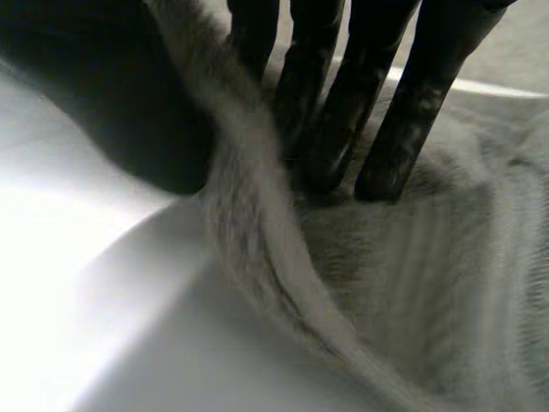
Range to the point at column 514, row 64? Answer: About 57.1 centimeters
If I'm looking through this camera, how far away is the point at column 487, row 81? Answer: About 59.2 centimeters
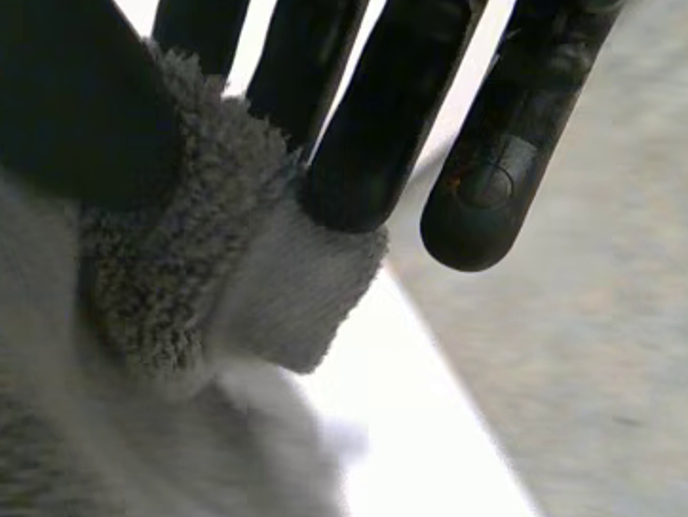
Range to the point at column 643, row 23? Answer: About 79.9 centimeters
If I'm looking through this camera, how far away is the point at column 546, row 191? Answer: About 77.3 centimeters
